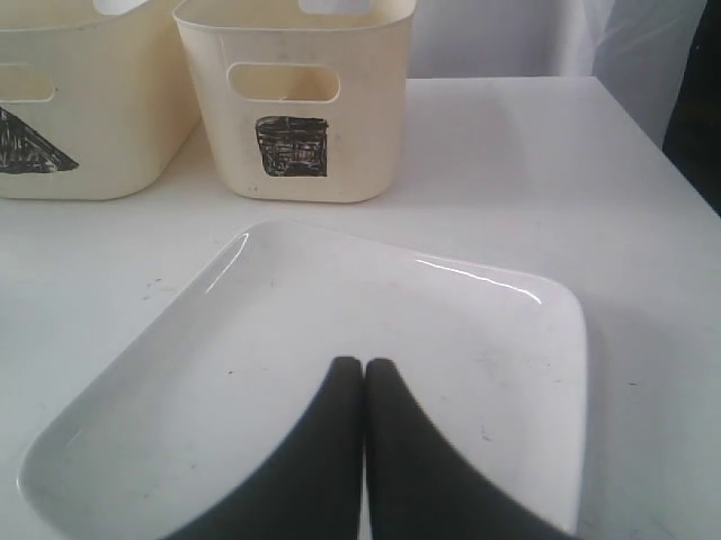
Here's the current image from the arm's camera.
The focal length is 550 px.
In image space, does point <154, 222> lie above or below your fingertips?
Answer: Above.
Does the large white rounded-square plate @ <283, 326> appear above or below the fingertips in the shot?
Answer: Above.
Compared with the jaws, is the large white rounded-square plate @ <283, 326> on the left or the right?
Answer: Left.
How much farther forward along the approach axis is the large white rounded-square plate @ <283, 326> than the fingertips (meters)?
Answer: 0.213 m.
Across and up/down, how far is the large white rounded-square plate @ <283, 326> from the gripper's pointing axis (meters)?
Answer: 0.048 m left; 0.099 m down.
